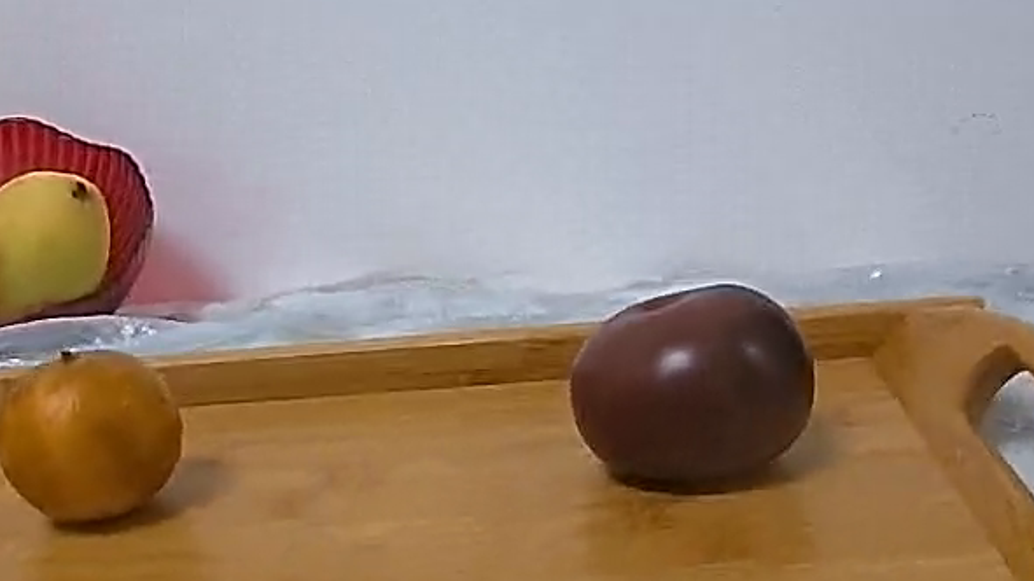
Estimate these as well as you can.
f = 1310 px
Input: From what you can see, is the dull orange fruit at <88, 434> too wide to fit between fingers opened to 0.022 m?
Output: Yes
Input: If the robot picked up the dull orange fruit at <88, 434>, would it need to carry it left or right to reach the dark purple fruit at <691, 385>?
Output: right
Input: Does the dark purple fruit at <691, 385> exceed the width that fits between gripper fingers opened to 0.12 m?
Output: No
